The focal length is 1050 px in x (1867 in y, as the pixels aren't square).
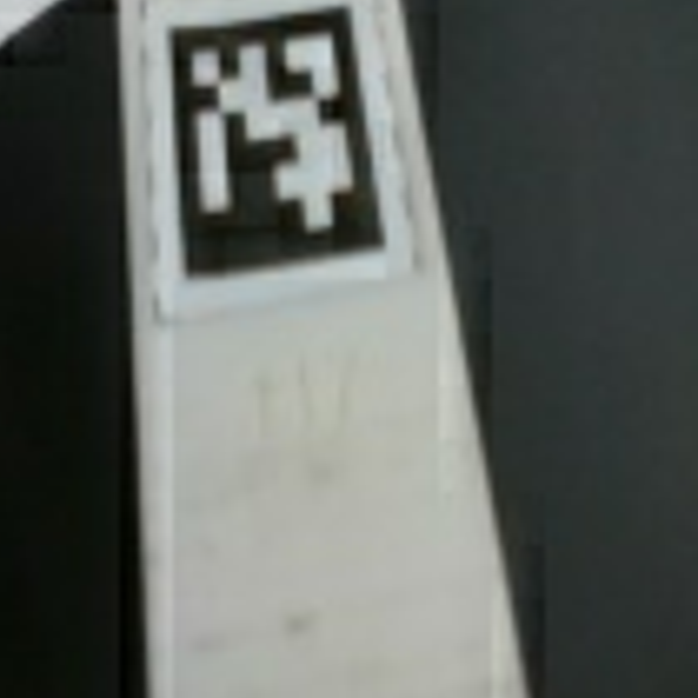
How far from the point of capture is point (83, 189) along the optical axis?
0.205 meters

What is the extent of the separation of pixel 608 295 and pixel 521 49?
1.37 inches

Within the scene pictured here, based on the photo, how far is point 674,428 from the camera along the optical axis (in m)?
0.216

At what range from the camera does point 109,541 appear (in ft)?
0.635

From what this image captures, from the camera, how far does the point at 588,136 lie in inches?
8.85

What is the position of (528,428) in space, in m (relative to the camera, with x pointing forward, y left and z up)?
(0.211, -0.036, -0.009)

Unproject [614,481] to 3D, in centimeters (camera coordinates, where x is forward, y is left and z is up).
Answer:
(21.2, -5.2, -1.5)

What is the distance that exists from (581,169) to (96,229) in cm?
10.1

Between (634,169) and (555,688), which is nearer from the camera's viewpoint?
(555,688)

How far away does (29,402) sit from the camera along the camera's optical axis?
0.196 metres

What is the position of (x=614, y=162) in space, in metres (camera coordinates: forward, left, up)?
(0.225, -0.056, 0.022)

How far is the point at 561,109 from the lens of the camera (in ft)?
0.739

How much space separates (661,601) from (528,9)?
7.5cm

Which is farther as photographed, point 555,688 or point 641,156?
point 641,156

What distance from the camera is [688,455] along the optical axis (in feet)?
0.705

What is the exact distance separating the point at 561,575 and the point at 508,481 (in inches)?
0.55

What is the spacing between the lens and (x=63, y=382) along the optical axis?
0.649 feet

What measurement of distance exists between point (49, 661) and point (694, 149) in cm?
14.5

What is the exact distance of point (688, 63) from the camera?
232 mm
